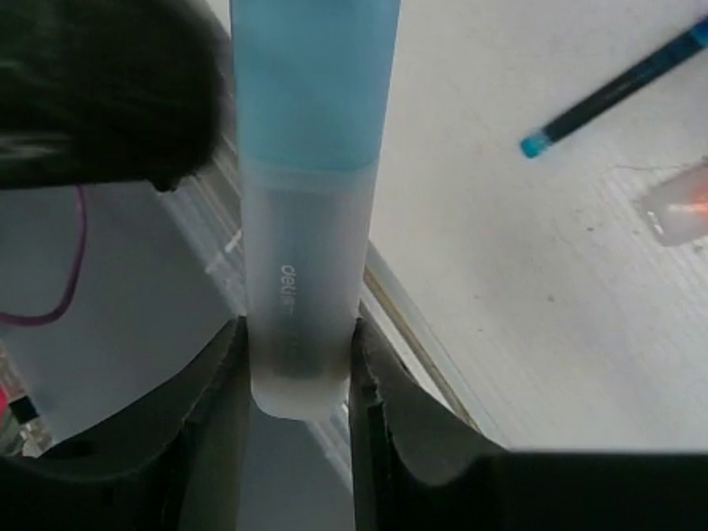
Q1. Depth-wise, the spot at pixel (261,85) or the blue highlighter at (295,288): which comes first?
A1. the spot at pixel (261,85)

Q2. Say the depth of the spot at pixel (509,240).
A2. 29.8 centimetres

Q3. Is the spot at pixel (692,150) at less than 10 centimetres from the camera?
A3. no

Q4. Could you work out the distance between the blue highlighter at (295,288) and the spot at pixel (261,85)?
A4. 4.3 centimetres

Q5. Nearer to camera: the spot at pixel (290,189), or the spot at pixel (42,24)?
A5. the spot at pixel (42,24)

